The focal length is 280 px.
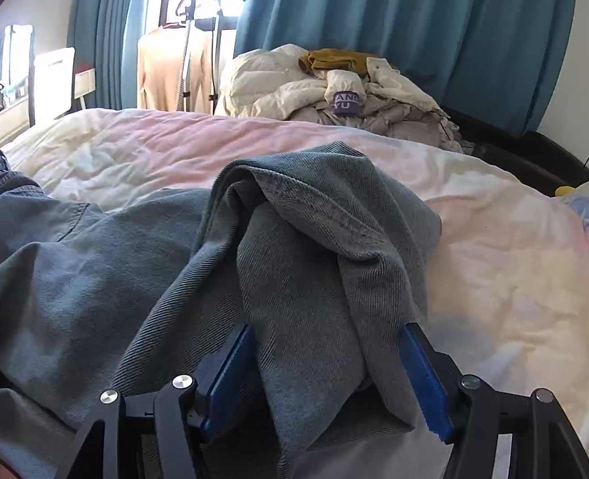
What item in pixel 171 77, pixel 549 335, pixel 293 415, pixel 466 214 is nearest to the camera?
pixel 293 415

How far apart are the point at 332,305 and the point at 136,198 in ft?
0.889

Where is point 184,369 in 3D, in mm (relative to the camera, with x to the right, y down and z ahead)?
(-50, 56, 103)

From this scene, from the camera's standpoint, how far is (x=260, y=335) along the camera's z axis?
109 mm

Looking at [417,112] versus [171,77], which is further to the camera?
[171,77]

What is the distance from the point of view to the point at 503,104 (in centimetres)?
103.3

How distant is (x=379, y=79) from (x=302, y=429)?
1.009 metres

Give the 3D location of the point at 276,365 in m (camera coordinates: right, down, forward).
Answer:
(-0.008, 0.051, 0.104)

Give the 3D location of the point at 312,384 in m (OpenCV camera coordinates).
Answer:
(0.006, 0.060, 0.102)

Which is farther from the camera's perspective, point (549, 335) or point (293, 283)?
point (549, 335)

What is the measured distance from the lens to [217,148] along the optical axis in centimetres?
35.5

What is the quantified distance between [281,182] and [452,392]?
11.3 cm

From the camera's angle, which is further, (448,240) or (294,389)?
(448,240)

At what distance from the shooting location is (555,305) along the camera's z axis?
0.204 metres

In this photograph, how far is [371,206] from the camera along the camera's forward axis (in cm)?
14.8

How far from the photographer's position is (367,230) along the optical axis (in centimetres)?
13.0

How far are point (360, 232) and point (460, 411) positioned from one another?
3.58 inches

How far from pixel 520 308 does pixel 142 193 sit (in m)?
0.447

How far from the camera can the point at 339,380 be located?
0.106 meters

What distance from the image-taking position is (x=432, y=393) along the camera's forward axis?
0.225 feet

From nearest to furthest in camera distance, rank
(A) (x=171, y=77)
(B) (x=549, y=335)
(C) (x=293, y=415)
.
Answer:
(C) (x=293, y=415) < (B) (x=549, y=335) < (A) (x=171, y=77)

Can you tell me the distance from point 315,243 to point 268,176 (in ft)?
0.132

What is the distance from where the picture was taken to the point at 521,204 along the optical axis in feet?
1.088
